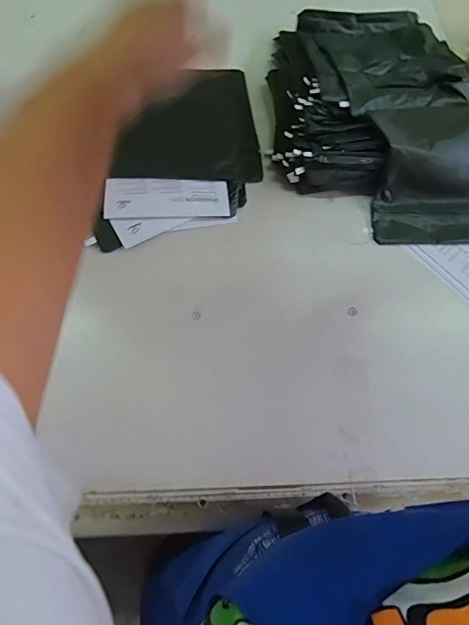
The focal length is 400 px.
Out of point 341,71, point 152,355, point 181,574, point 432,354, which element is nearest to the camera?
point 181,574

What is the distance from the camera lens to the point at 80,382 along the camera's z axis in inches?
21.20

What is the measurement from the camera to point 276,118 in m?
0.750

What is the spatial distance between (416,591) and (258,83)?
86.3 centimetres

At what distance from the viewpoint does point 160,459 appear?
0.542 meters

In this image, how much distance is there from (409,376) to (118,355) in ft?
1.439

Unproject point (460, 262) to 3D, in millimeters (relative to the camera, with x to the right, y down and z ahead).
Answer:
(390, -90, 705)

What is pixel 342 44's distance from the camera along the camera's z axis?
835mm

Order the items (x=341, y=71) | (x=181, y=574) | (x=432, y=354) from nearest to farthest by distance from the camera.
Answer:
(x=181, y=574) < (x=432, y=354) < (x=341, y=71)

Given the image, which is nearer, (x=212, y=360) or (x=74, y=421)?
(x=74, y=421)

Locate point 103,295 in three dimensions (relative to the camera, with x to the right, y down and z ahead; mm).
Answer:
(-194, -27, 587)

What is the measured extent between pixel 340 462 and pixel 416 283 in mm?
323

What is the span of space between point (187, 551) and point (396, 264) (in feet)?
1.773

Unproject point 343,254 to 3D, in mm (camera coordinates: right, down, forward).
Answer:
(185, -101, 689)

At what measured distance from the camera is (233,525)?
0.536 metres

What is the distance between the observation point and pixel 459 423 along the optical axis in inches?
24.24

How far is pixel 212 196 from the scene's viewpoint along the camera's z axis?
0.690m

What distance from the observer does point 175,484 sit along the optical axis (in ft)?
1.754

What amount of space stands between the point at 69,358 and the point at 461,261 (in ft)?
2.148

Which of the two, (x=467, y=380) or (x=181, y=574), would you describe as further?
(x=467, y=380)

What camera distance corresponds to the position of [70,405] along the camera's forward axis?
53.6 centimetres

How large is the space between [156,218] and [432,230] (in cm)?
50.1

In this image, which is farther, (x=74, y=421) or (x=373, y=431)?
(x=373, y=431)
